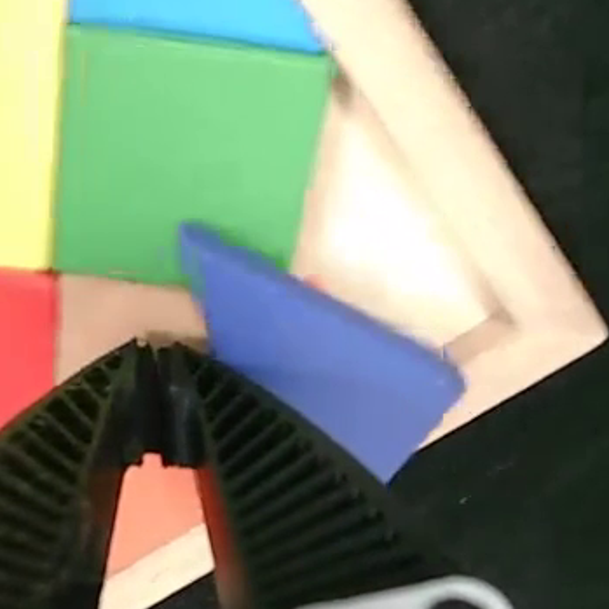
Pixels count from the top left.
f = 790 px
Set the gripper width for the green square: how wide is it?
Answer:
3.7 cm
